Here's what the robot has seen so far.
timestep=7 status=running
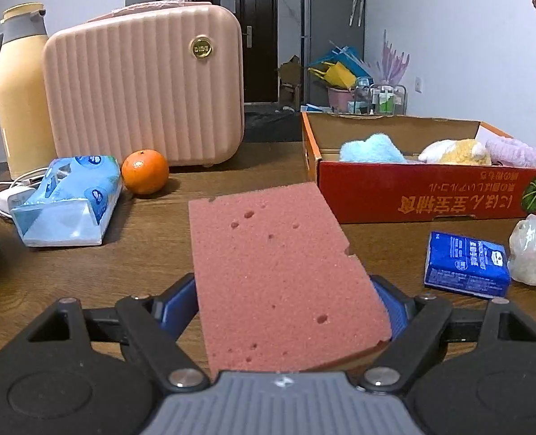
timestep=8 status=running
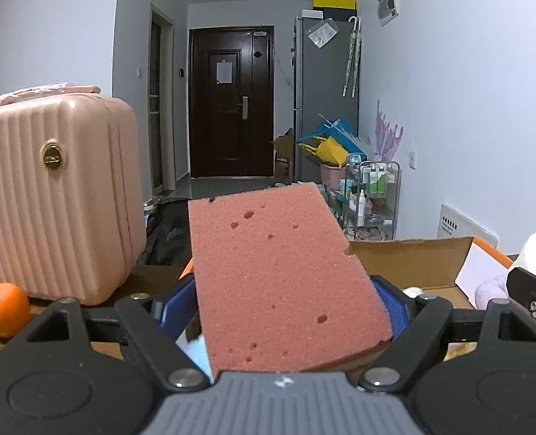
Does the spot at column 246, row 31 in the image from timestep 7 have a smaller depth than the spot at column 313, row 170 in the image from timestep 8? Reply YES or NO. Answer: NO.
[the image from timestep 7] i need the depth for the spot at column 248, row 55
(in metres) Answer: 4.32m.
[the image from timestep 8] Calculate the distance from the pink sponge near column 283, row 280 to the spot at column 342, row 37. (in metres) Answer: 2.95m.
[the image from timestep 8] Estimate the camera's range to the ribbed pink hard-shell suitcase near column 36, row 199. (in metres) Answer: 0.29m.
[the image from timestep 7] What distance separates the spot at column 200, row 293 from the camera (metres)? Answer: 0.13m.
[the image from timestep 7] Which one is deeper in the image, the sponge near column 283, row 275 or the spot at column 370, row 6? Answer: The spot at column 370, row 6.
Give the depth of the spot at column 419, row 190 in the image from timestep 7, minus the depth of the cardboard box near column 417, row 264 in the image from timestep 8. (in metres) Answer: -0.05m.
